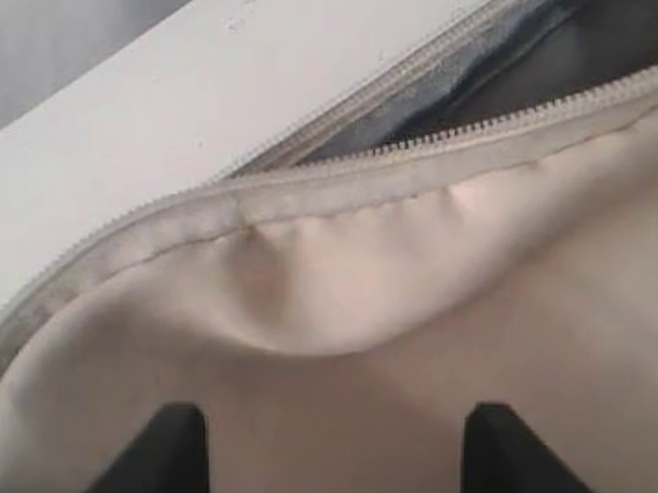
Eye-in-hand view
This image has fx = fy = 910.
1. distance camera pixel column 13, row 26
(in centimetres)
Close to 54.8 centimetres.
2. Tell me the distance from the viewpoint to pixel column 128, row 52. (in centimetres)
I'd estimate 53.1 centimetres.
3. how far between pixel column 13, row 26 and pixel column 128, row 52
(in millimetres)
It's about 77 millimetres.
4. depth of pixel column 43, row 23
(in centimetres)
55.7 centimetres, roughly.
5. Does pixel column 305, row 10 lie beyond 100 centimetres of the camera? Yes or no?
no
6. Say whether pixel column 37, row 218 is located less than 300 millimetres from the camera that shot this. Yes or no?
no
